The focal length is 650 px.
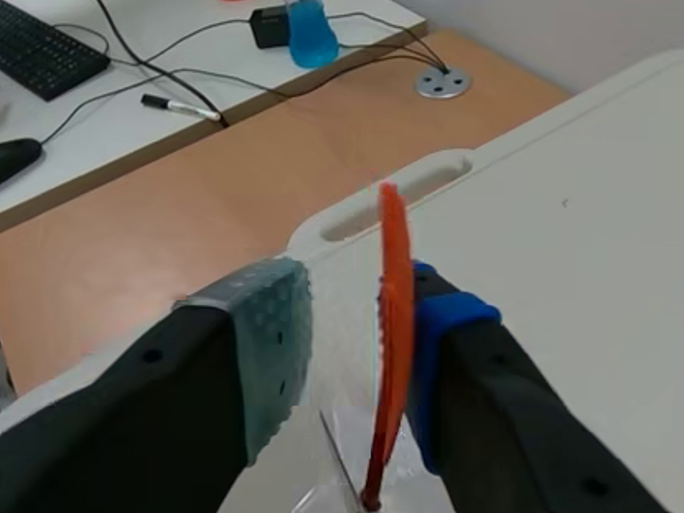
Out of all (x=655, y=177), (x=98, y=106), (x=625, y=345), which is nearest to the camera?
(x=625, y=345)

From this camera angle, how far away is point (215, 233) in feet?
2.380

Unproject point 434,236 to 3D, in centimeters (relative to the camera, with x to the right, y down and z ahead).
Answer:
(5.1, -1.1, 35.5)

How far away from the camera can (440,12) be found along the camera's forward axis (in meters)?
0.948

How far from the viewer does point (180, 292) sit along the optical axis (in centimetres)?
67.5

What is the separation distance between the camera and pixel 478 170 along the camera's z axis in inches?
15.11

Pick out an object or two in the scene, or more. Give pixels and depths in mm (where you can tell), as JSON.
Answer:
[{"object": "orange handle", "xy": [391, 338]}, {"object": "bottle", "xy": [300, 0], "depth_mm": 878}]

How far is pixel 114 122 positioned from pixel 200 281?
33.4 centimetres

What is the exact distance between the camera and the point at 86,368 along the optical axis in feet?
1.091

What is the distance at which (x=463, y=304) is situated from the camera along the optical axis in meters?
0.104

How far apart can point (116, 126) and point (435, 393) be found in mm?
868

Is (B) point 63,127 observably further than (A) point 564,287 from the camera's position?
Yes

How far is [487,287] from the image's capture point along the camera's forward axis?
0.327 m

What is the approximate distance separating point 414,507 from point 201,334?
7.53 inches

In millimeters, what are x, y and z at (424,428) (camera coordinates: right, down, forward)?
(14, 29, 108)

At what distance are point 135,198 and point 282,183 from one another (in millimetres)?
178

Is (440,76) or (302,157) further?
(440,76)

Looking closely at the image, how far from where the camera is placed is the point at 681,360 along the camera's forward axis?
0.279 m
